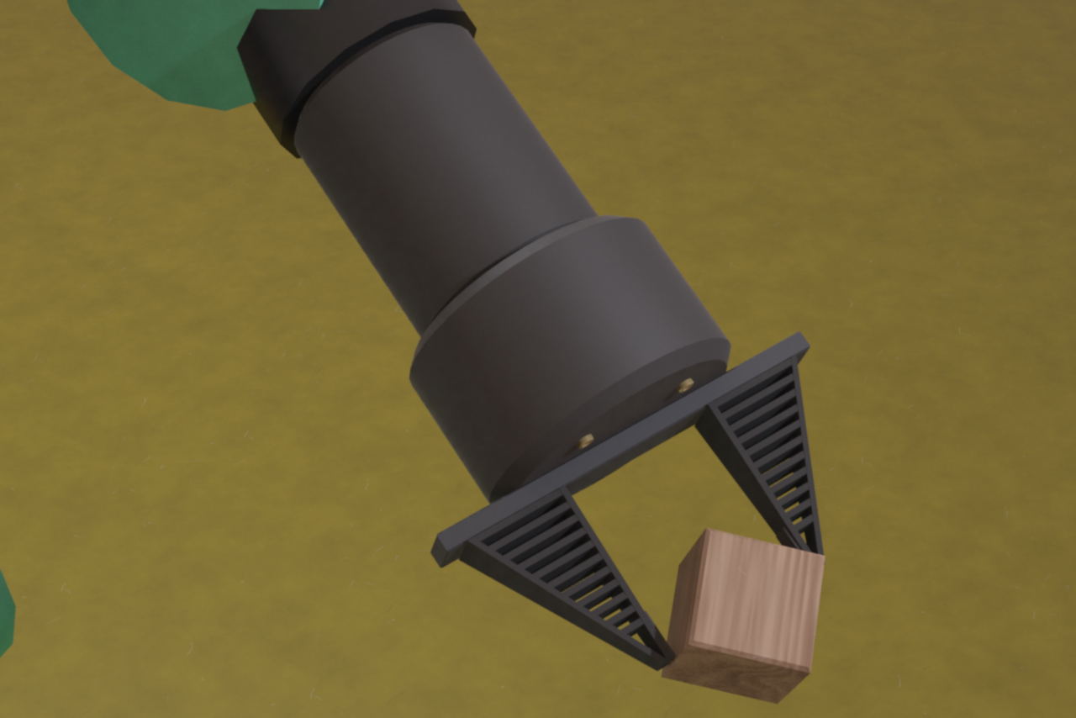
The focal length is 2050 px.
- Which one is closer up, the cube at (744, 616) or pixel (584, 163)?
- The cube at (744, 616).
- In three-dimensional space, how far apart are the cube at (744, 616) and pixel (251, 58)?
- 0.21 metres.
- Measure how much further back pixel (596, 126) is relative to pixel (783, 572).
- 2.95 metres.
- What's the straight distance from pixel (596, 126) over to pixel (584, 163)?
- 0.14 metres.
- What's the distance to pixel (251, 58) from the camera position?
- 0.60 metres.
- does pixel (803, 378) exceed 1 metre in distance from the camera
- Yes.
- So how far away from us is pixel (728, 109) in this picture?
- 3.56 metres.
